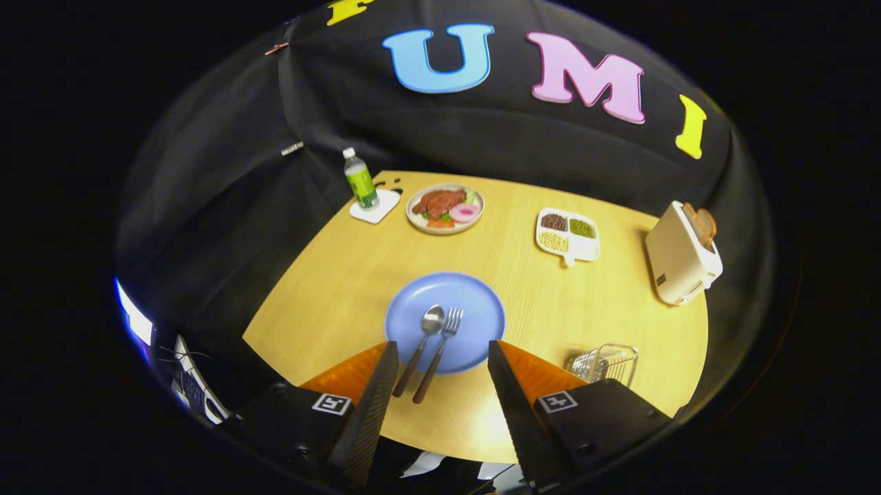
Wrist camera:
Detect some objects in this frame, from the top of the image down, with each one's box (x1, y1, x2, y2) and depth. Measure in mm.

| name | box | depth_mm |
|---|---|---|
| green plastic bottle | [343, 148, 379, 210] | 517 |
| plate of food | [405, 184, 485, 235] | 573 |
| white square coaster | [349, 189, 401, 224] | 659 |
| white divided tray | [535, 208, 600, 267] | 455 |
| blue plate | [385, 272, 505, 375] | 370 |
| silver spoon | [392, 305, 445, 397] | 375 |
| silver fork | [413, 307, 463, 404] | 381 |

